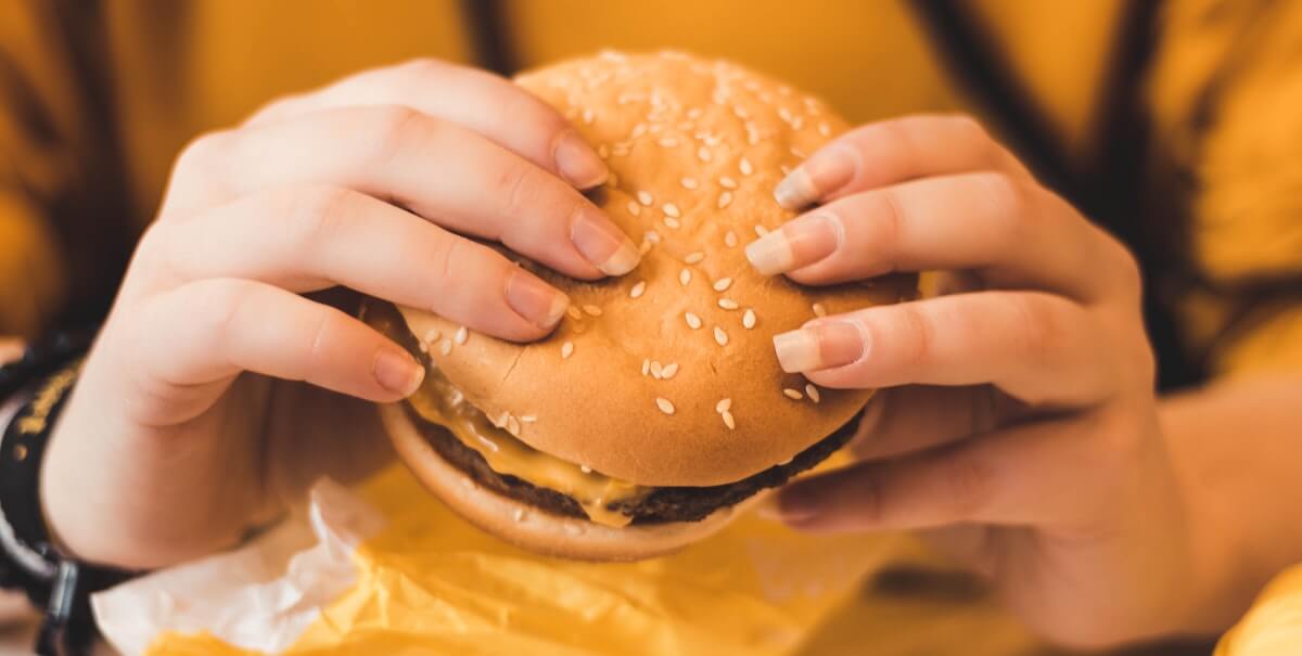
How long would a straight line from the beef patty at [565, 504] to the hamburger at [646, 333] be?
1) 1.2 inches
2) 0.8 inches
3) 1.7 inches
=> 3
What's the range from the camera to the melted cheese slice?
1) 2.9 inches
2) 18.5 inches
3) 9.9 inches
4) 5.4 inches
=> 3
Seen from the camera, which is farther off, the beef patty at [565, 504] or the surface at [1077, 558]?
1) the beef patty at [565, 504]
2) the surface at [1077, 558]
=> 2
